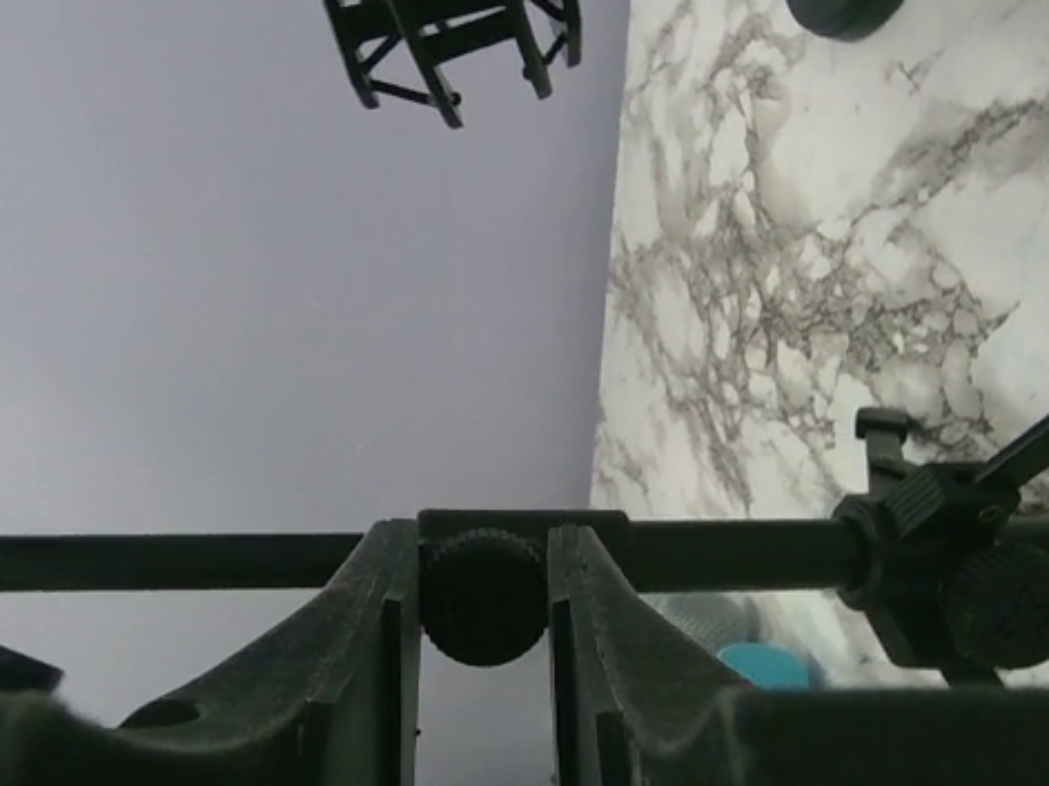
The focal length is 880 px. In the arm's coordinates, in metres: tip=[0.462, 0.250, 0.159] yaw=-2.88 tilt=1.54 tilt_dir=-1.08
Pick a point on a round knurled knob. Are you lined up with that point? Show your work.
Round knurled knob: pixel (1010, 600)
Going straight down, the gripper lands at: (986, 559)
Offset right in the picture ≈ -0.002 m
Offset up in the picture ≈ -0.008 m
Picture right, in the arm's axes = (cos(yaw), sin(yaw)) = (cos(-2.88), sin(-2.88)) = (-0.966, -0.259)
Picture up, in the arm's axes = (-sin(yaw), cos(yaw)) = (0.259, -0.966)
Move = offset right × picture right + offset up × picture up = -0.002 × (-0.966, -0.259) + (-0.008) × (0.259, -0.966) = (0.000, 0.008) m
New position = tip + move = (0.462, 0.250) + (0.000, 0.008) = (0.462, 0.258) m
Length of the move = √(0.000² + 0.008²) = 0.008 m
Lined up (within 0.02 m)? 0.008 < 0.02, so yes
